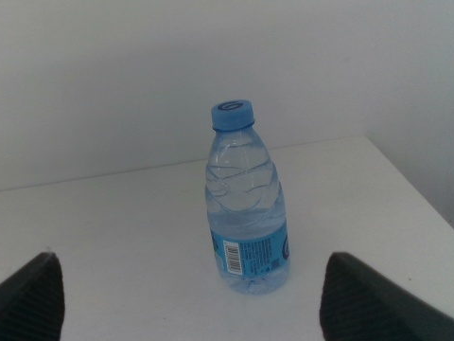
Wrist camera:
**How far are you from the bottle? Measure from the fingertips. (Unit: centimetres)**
21.8 centimetres

